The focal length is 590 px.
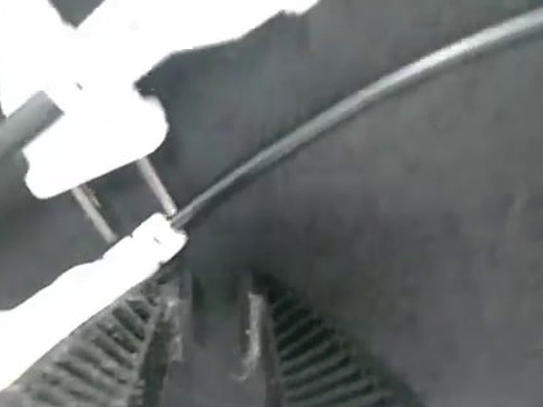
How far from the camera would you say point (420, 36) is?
10.0cm

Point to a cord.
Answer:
(375,84)

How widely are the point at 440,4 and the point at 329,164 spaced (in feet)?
0.105

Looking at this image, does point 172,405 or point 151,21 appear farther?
point 172,405

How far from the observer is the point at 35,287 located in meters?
0.118

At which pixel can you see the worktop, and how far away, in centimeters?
[494, 203], 11.3 centimeters

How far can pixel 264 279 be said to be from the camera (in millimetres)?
118

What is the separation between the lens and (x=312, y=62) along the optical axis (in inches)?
3.96

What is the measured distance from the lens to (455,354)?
128 mm

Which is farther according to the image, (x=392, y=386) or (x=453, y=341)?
(x=453, y=341)

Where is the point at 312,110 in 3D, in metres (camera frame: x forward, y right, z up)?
(0.104, 0.007, 0.016)

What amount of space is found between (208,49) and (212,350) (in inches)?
2.51

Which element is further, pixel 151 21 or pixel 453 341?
pixel 453 341

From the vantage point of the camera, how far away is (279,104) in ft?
0.339

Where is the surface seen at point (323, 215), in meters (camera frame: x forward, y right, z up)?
(0.113, 0.010, -0.002)

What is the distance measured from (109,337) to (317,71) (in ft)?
0.195

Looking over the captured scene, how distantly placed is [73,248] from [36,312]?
0.014 meters

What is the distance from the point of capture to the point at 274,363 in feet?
0.328

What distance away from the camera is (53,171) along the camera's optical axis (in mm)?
97
